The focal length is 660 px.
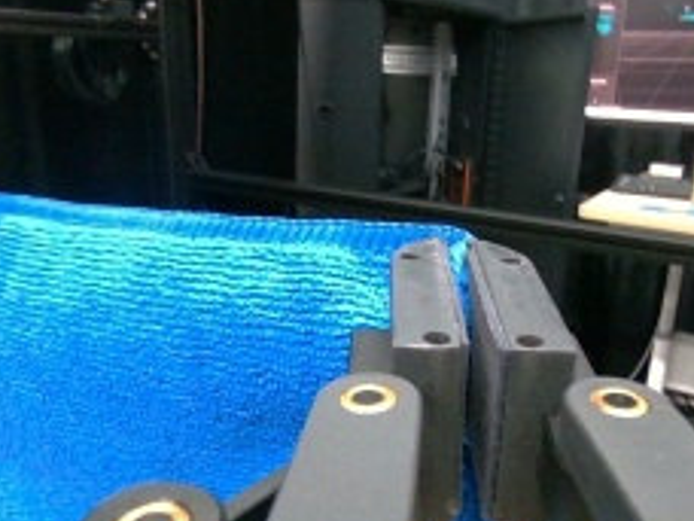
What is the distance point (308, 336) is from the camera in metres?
0.139

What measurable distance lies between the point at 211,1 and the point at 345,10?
0.970 feet

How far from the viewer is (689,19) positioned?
4.377 ft

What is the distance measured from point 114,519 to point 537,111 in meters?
1.723

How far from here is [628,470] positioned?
0.192ft

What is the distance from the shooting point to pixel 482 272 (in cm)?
10.3

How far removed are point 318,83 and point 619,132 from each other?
885mm

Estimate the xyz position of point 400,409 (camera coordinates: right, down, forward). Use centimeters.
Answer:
(0.6, 1.5, 6.8)

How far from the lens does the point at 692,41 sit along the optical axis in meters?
1.340

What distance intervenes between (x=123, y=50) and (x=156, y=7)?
0.117 m

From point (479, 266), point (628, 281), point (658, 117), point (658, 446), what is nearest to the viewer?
point (658, 446)

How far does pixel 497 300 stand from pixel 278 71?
1.548m

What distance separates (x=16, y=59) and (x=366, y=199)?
71.8 centimetres

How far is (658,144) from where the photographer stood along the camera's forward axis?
5.849 feet

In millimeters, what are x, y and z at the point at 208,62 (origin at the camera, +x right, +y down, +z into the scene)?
(-297, -431, 1479)

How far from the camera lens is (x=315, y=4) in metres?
1.563

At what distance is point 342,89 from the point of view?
157.7 centimetres

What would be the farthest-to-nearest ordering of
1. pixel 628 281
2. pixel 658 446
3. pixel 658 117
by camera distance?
1. pixel 628 281
2. pixel 658 117
3. pixel 658 446

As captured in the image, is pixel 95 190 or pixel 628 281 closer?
pixel 95 190

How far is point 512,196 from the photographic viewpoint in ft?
5.996

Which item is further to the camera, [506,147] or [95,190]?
[506,147]

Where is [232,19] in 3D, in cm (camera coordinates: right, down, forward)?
(-24.6, -52.7, 148.2)

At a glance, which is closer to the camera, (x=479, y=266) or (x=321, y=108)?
(x=479, y=266)
